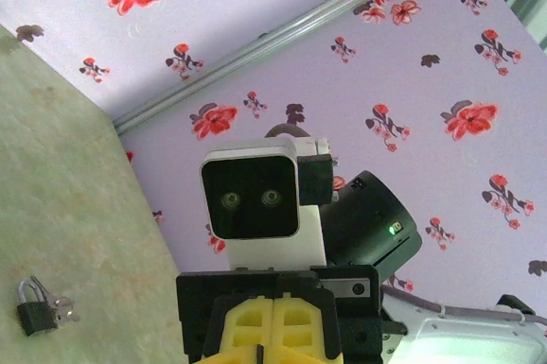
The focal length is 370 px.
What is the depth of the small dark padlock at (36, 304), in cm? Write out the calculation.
Real size ~ 2.5 cm
Edge pixels: (18, 310), (47, 302)
Size in the image = sqrt((47 - 18)**2 + (310 - 302)**2) = 30 px
Depth = focal length * real size / size in the image = 370 * 2.5 / 30 = 30.8 cm
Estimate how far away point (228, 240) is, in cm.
18.4
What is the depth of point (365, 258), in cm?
25.3
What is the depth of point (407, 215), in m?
0.251
